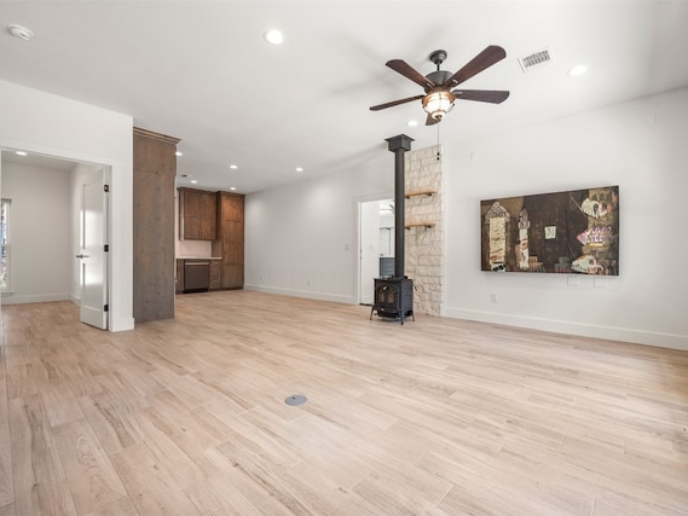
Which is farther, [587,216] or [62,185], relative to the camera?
[62,185]

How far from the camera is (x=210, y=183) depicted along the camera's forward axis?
799cm

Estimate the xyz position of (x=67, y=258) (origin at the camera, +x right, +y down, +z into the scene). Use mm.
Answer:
(-5981, -1, 6962)

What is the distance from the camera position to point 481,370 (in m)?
2.67

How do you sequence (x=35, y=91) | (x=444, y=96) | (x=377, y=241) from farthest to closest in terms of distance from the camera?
(x=377, y=241), (x=35, y=91), (x=444, y=96)

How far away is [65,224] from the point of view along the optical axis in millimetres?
6950

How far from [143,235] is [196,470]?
158 inches

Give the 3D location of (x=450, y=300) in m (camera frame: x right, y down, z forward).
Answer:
(1.72, 0.68, 4.98)

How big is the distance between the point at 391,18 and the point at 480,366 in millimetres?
2952

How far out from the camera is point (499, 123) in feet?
13.7

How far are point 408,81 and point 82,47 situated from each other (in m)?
2.95

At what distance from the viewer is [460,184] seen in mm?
4875

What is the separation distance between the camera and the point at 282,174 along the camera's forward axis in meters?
7.14

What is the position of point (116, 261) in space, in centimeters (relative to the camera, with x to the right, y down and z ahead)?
(-290, 5, 409)

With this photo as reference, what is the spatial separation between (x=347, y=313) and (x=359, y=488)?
4.11m

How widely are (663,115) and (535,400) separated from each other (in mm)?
3557

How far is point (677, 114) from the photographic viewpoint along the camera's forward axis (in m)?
3.24

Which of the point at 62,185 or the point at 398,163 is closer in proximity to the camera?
the point at 398,163

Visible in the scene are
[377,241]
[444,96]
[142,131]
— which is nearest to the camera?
[444,96]

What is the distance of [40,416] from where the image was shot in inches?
77.0

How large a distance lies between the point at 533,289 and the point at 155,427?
14.4ft

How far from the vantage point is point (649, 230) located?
3382 millimetres

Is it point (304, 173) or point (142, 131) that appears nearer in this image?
point (142, 131)
